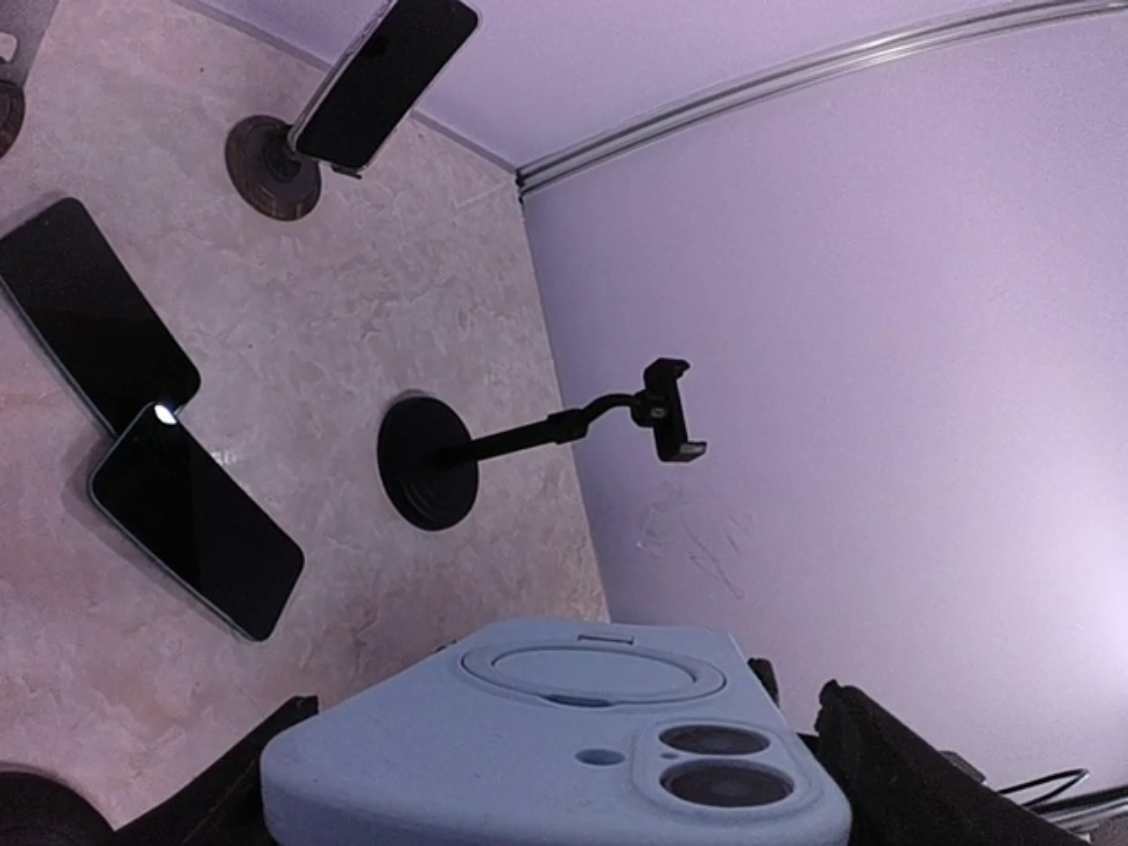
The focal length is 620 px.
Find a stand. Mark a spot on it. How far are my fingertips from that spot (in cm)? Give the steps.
Where the fingertips would meet: at (573, 732), depth ≈ 9.4 cm
Stand: at (429, 457), depth ≈ 50.1 cm
Forward = object depth - fingertip depth = 50.1 - 9.4 = 40.7 cm
Right of the fingertips ≈ -11.3 cm
Down from the fingertips ≈ -2.4 cm
Straight-line distance = √(forward² + right² + down²) = √(40.7² + (-11.3)² + (-2.4)²) = 42.3 cm
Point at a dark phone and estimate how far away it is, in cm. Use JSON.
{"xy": [385, 71], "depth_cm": 35.5}
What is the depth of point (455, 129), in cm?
69.3
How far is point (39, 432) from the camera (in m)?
0.240
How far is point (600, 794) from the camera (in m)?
0.063
